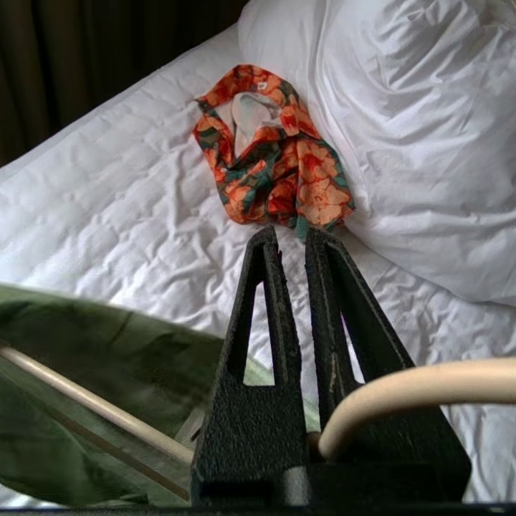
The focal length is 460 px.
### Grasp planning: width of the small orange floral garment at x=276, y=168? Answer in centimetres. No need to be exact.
about 22cm

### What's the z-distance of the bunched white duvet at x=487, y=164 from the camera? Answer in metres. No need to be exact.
about 0.76m

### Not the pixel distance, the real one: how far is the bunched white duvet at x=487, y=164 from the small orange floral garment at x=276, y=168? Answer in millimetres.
about 357mm

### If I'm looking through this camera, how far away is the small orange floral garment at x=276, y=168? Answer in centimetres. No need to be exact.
about 84cm

